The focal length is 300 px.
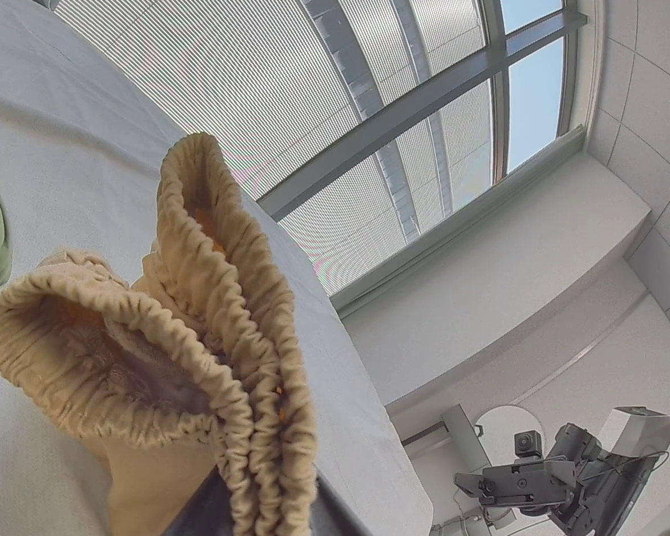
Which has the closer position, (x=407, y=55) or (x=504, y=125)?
(x=407, y=55)

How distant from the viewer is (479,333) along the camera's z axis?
1.995m

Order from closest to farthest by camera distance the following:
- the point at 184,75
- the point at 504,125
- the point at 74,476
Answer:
the point at 74,476 → the point at 184,75 → the point at 504,125

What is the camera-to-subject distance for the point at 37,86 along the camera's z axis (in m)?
0.251

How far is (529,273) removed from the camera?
2026mm

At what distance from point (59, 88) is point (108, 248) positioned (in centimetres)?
34.5

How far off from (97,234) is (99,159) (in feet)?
0.510

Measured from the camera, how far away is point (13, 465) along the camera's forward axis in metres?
0.072

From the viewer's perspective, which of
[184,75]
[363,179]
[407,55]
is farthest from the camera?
[363,179]

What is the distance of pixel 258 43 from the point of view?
3.148 ft

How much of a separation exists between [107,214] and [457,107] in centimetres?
192.3

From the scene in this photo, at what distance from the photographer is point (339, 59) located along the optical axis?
46.91 inches

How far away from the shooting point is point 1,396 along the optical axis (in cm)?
8.7

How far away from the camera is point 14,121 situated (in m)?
0.187

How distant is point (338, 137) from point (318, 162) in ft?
0.546

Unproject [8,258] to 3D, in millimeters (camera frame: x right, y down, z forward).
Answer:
(-218, -15, 124)

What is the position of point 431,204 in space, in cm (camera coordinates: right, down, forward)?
(70.3, -46.1, 217.2)

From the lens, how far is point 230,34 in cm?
88.1

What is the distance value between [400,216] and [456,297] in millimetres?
695

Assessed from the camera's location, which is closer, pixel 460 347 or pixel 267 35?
pixel 267 35

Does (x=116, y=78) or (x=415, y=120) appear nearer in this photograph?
(x=116, y=78)

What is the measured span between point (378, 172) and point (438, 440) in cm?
218.9

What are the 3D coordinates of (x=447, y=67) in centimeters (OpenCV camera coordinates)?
(66.3, -109.8, 149.4)
